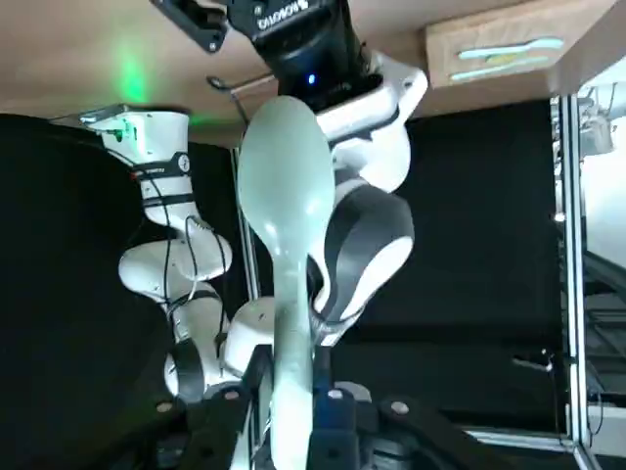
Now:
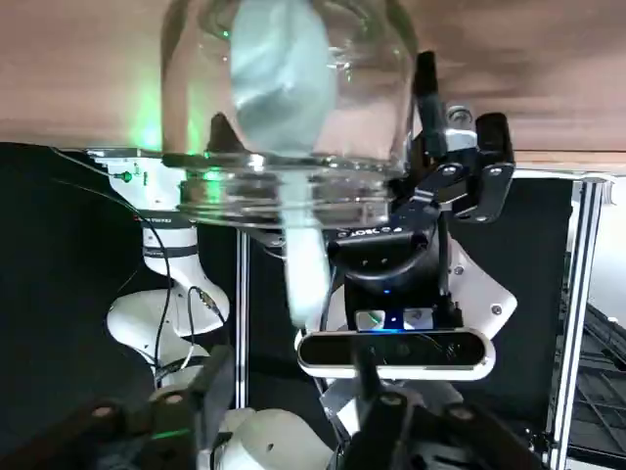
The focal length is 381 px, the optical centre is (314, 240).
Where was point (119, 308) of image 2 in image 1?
[128, 259]
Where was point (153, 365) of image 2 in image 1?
[163, 303]
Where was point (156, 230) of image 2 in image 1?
[152, 180]
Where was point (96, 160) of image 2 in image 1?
[89, 125]
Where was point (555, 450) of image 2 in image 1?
[573, 366]
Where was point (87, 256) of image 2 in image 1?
[94, 219]
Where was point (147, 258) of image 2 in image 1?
[147, 210]
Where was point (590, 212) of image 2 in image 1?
[569, 126]
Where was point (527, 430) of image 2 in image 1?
[544, 350]
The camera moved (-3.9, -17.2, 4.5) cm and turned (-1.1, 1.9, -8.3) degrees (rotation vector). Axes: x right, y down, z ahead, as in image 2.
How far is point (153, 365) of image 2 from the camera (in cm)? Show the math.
Match in image 1: (163, 303)
Lens distortion: small
With the camera's turn undone = (163, 303) rotated by (1.1, -1.9, 8.3) degrees = (141, 273)
Disparity in y = 273 - 365 = -92 px
Pixels from centre = 273 - 240 = 33 px
Depth = (focal length * move down - pixels from centre * move ahead) / disparity = (381 * (-17.2) - 33 * 4.5) / (-92) = (-6553.2 - 148.5) / (-92) = -6701.7 / (-92) = 72.8 cm
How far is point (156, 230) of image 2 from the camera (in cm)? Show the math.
Match in image 1: (152, 180)
Lens distortion: small
With the camera's turn undone = (152, 180) rotated by (1.1, -1.9, 8.3) degrees = (147, 147)
Disparity in y = 147 - 230 = -83 px
Pixels from centre = 147 - 240 = -93 px
Depth = (focal length * move down - pixels from centre * move ahead) / disparity = (381 * (-17.2) - (-93) * 4.5) / (-83) = (-6553.2 - (-418.5)) / (-83) = -6134.7 / (-83) = 73.9 cm
